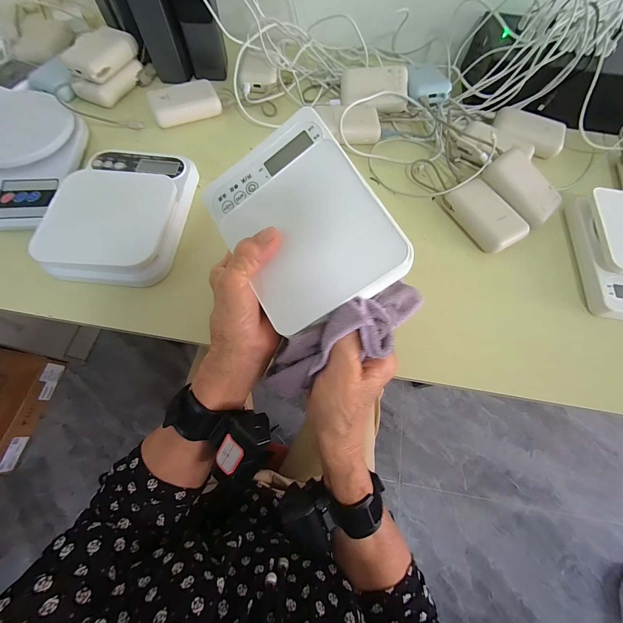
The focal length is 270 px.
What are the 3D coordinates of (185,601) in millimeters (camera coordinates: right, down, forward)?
(-88, 202, 185)

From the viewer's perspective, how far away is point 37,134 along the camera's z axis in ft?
1.172

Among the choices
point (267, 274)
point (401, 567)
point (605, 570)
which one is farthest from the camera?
point (605, 570)

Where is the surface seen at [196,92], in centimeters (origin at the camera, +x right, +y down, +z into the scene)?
(-17.5, -33.5, 40.6)

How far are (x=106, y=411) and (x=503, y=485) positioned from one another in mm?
1429

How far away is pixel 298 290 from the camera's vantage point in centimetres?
22.2

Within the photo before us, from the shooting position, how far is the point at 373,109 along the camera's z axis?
415 millimetres

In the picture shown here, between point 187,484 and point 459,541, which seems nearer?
point 187,484

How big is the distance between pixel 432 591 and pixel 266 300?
1.088 metres

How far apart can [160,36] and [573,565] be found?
1632mm

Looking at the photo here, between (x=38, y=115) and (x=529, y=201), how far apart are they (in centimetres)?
65.7

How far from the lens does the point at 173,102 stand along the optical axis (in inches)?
15.91

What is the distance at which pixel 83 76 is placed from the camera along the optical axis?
0.398 m

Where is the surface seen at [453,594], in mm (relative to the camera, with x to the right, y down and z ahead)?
(419, 836, 786)

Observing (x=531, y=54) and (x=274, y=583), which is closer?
(x=274, y=583)

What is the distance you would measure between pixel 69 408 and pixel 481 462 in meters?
1.475

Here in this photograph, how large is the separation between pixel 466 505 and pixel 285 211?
1101mm

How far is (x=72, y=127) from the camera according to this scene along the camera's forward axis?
373 mm

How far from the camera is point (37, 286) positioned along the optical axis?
0.604m

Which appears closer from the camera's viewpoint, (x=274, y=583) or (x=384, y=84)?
(x=274, y=583)

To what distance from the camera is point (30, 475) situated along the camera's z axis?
2.971 feet

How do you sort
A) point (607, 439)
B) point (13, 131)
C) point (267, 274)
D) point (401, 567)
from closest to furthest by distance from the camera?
point (267, 274)
point (401, 567)
point (13, 131)
point (607, 439)

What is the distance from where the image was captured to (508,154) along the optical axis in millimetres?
362
